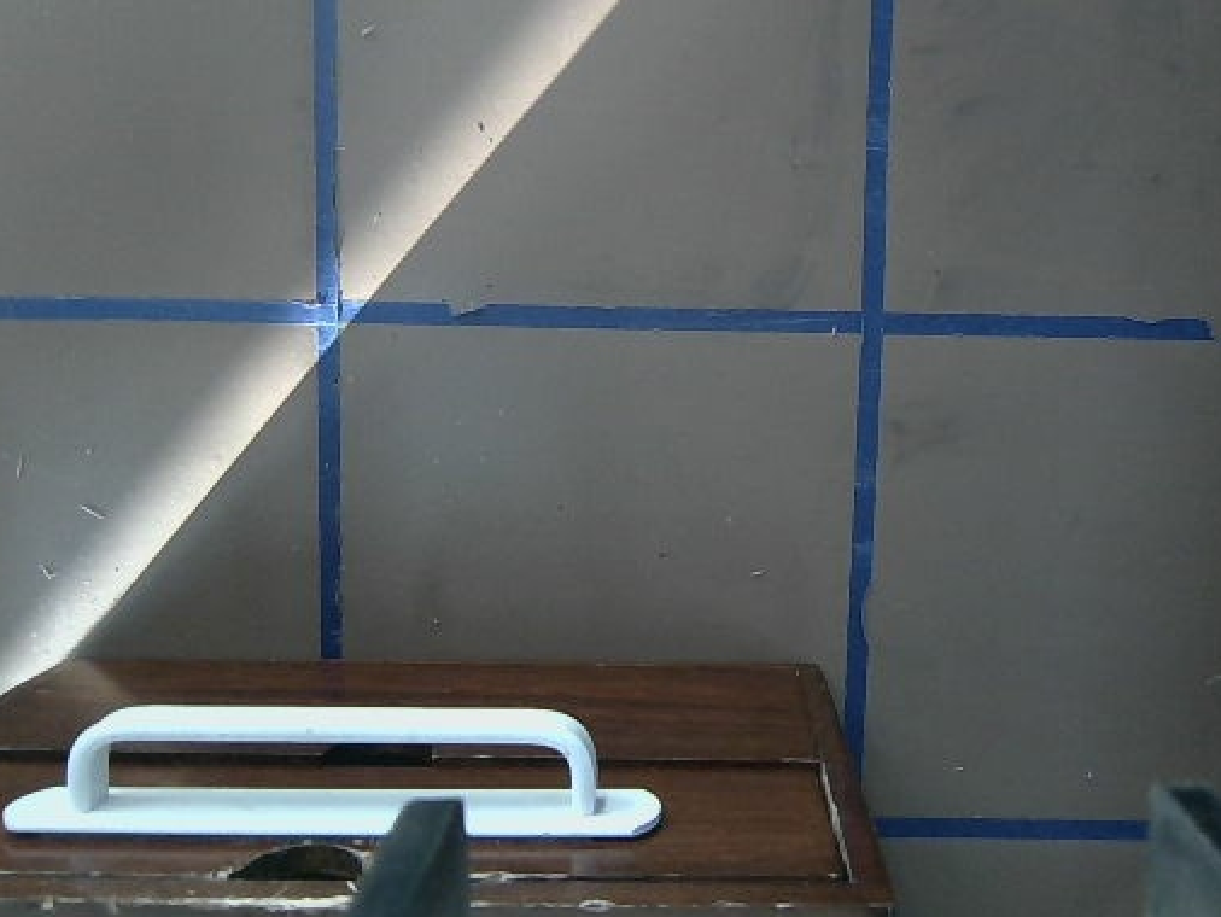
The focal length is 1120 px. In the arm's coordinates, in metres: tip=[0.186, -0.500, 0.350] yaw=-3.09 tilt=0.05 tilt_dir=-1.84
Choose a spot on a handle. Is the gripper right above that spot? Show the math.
Handle: at (136, 725)
Where the gripper would land: (738, 497)
Gap right in the picture: about -0.193 m
Gap up in the picture: about -0.046 m
Picture right, in the arm's axes = (cos(yaw), sin(yaw)) = (cos(-3.09), sin(-3.09)) = (-0.999, -0.052)
Picture up, in the arm's axes = (-sin(yaw), cos(yaw)) = (0.052, -0.999)
Move = gap right * picture right + gap up * picture up = -0.193 * (-0.999, -0.052) + (-0.046) * (0.052, -0.999) = (0.190, 0.056) m
Goal = tip + move = (0.186, -0.500) + (0.190, 0.056) = (0.376, -0.444) m
Distance to move = sqrt(0.190^2 + 0.056^2) = 0.198 m
Lined up (within 0.02 m)? 0.198 >= 0.02, so no
